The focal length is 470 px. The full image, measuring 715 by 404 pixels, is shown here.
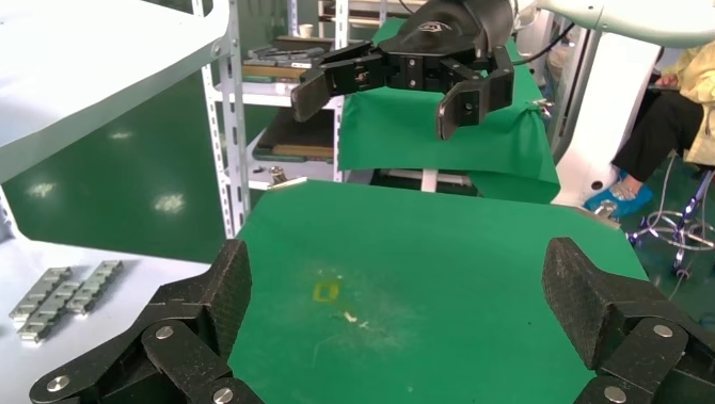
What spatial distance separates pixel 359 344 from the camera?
0.54 meters

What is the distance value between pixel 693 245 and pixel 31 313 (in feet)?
8.71

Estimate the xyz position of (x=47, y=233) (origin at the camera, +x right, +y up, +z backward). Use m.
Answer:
(-1.351, -0.140, -2.019)

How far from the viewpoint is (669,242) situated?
2.17 meters

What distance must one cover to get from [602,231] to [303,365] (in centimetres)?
57.9

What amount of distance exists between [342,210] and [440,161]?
87.8cm

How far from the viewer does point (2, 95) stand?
1.240 ft

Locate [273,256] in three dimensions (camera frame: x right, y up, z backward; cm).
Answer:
(-12.3, -8.0, -68.0)

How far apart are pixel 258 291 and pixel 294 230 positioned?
5.95 inches

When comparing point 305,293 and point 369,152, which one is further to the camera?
point 369,152

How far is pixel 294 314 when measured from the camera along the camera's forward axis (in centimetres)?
57.6

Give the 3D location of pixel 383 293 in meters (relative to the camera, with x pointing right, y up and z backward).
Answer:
(0.035, -0.124, -0.622)

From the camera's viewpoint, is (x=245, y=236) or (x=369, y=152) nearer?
(x=245, y=236)

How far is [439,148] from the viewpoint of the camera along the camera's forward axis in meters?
1.58

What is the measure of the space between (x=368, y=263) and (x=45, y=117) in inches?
17.22

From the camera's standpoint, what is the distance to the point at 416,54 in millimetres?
363

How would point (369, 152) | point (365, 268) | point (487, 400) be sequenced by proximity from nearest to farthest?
point (487, 400)
point (365, 268)
point (369, 152)

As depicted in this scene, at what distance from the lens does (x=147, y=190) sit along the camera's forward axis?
2.37 m

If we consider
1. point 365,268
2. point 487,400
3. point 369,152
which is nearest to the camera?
point 487,400

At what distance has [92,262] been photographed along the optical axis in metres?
0.83

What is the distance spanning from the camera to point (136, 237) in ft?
6.71

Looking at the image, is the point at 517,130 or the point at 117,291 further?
the point at 517,130

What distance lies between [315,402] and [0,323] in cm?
51.5
